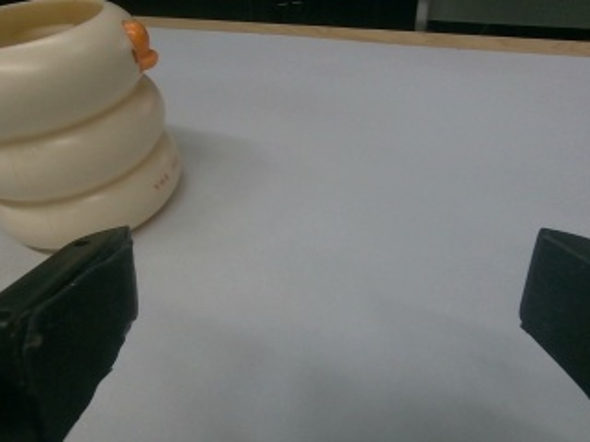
Prompt: depth check: the point at (67, 275) beyond the point at (17, 21)? Answer yes or no.
Response: no

Prompt: Which is nearest the camera out of the point at (565, 269) and the point at (566, 98)?
Response: the point at (565, 269)

Prompt: How far off is the point at (579, 304) from whoever took this picture in centimetres?
Response: roughly 6.9 centimeters

